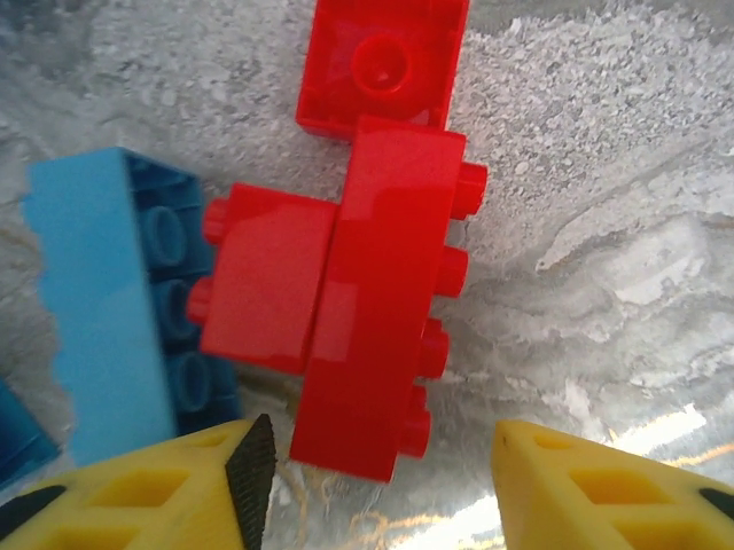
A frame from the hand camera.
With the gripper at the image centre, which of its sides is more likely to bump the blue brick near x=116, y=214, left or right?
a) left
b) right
a
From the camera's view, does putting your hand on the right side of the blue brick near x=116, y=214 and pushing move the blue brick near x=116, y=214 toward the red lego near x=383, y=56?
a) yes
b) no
b
